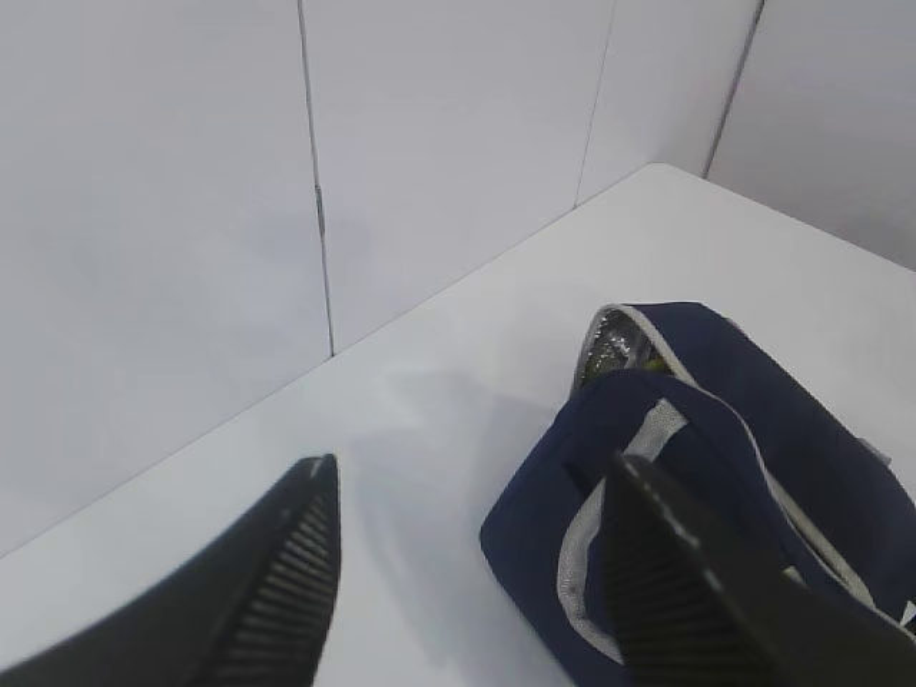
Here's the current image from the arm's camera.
[request] How far must the fingertips go to be at the lunch bag @ column 743, row 385?
(A) 20.7 cm
(B) 56.7 cm
(C) 93.7 cm
(D) 34.3 cm
[reply] (D)
